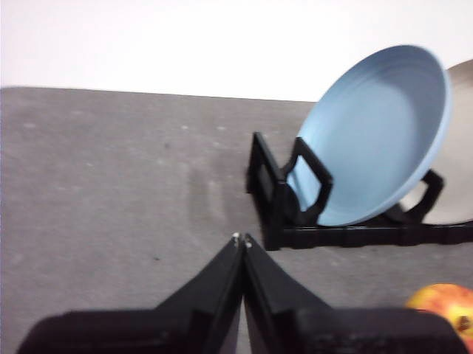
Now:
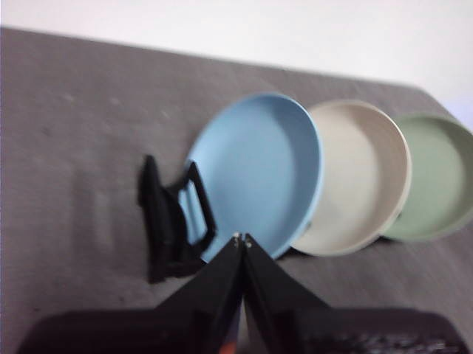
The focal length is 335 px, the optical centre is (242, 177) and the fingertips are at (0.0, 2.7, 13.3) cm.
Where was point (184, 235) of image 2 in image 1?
[296, 205]
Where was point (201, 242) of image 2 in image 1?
[316, 203]
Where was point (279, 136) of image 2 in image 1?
[396, 97]
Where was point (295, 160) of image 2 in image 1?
[414, 114]
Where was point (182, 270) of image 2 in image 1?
[294, 241]
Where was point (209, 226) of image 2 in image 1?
[324, 181]
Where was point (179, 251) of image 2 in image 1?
[292, 219]
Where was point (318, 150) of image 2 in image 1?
[444, 90]
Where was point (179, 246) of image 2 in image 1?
[290, 217]
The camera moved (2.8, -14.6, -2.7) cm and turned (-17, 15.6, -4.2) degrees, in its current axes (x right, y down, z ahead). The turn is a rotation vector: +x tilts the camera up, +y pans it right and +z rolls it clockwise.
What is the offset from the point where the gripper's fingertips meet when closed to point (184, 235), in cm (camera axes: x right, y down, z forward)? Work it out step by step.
In image 1: (296, 205)
Lens distortion: small
With the camera's turn undone = (296, 205) rotated by (17, -15.6, 4.2) degrees = (205, 105)
Disparity in y = 105 − 235 = -130 px
Pixels from centre = 105 − 177 = -72 px
Depth = (focal length × move down − pixels from centre × move ahead) / disparity = (335 × (-14.6) − (-72) × (-2.7)) / (-130) = (-4891 − 194.4) / (-130) = -5085.4 / (-130) = 39.1 cm
Right of the camera = (x − centre x) × depth / focal length = (184 − 242) × 39.1 / 335 = -6.8 cm
Down from the camera = (y − centre y) × depth / focal length = (235 − 177) × 39.1 / 335 = 6.8 cm
From the fingertips = (right, down, depth) − fingertips = (-6.8, 6.8, 39.1) − (0.0, 2.7, 13.3) = (-6.8, 4.1, 25.8) cm
Between the fingers? no
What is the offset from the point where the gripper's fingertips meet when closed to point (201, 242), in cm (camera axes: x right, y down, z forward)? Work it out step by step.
In image 1: (316, 203)
Lens distortion: small
With the camera's turn undone = (316, 203) rotated by (17, -15.6, 4.2) degrees = (225, 104)
Disparity in y = 104 − 242 = -138 px
Pixels from centre = 104 − 177 = -73 px
Depth = (focal length × move down − pixels from centre × move ahead) / disparity = (335 × (-14.6) − (-73) × (-2.7)) / (-138) = (-4891 − 197.1) / (-138) = -5088.1 / (-138) = 36.9 cm
Right of the camera = (x − centre x) × depth / focal length = (201 − 242) × 36.9 / 335 = -4.5 cm
Down from the camera = (y − centre y) × depth / focal length = (242 − 177) × 36.9 / 335 = 7.2 cm
From the fingertips = (right, down, depth) − fingertips = (-4.5, 7.2, 36.9) − (0.0, 2.7, 13.3) = (-4.5, 4.5, 23.6) cm
Between the fingers? no
